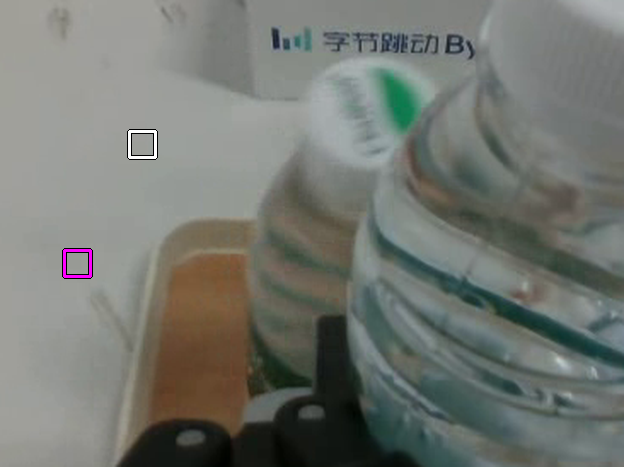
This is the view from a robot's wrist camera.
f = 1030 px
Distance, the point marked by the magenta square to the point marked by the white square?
Straight-line distance, the point marked by the magenta square to the point marked by the white square: 6.9 centimetres.
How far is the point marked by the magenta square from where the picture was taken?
Along the camera's viewing axis, the point marked by the magenta square is 43.7 centimetres out.
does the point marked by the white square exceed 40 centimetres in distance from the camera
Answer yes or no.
Yes.
